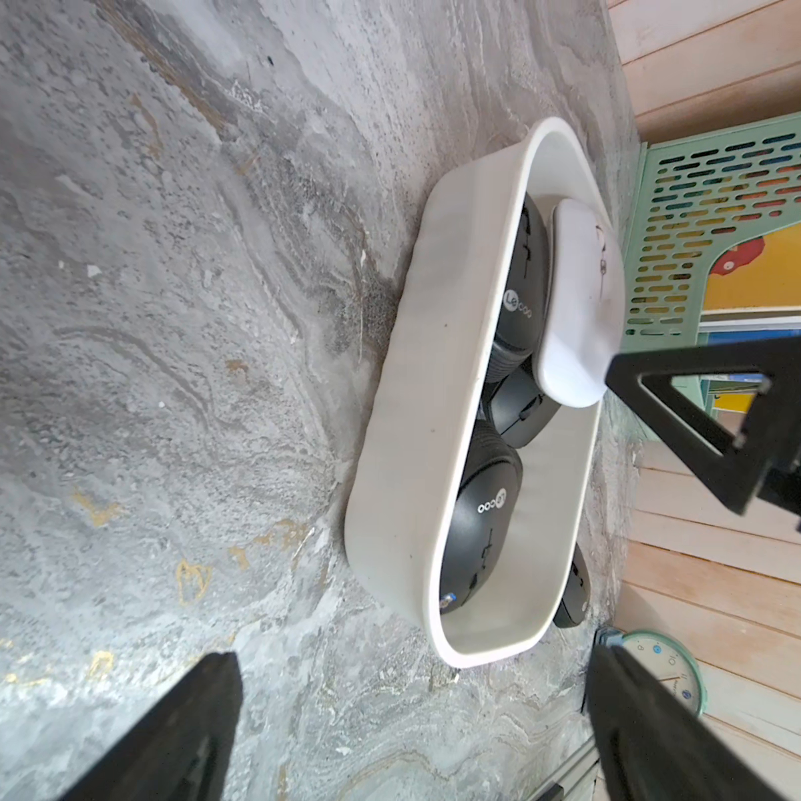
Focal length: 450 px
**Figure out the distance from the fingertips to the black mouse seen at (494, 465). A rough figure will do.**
5 in

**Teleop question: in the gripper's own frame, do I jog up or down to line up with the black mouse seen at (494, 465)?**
down

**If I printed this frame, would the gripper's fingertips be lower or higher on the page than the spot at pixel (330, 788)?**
higher

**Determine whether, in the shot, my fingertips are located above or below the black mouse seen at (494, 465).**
below

